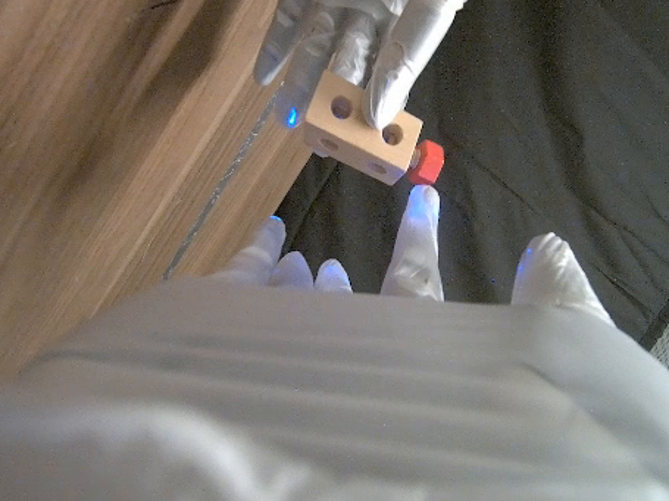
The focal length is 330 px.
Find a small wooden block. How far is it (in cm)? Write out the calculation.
Location: (337, 132)
Opposite edges: (311, 104), (412, 155)
Size in the image = sqrt((412 - 311)**2 + (155 - 104)**2) = 113 px
True size ~ 6.2 cm
Distance from the camera = focal length * true size / size in the image = 330 * 6.2 / 113 = 18.1 cm
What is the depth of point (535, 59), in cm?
69.0
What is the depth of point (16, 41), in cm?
15.4
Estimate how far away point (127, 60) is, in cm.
20.6
